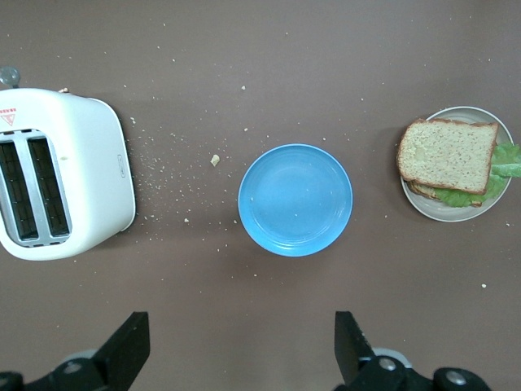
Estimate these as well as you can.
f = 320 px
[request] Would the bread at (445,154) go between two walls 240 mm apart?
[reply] Yes.
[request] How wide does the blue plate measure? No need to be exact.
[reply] 197 mm.
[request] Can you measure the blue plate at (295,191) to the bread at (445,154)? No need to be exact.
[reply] 252 mm.
